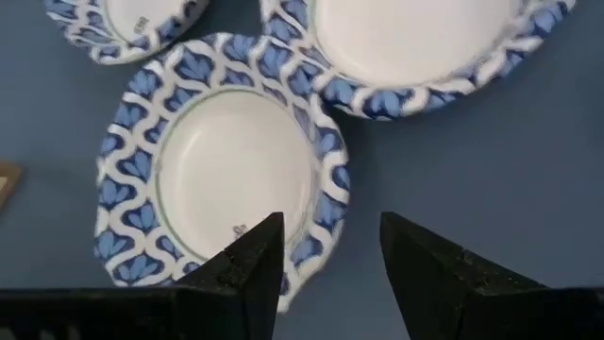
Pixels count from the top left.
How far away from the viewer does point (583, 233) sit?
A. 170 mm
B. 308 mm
A
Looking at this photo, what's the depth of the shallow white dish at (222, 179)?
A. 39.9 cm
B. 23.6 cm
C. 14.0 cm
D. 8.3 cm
B
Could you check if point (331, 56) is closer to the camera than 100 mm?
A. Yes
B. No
B
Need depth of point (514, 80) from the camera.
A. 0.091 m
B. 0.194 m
B
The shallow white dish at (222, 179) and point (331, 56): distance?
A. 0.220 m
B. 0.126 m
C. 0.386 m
B
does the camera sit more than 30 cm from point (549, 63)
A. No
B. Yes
A
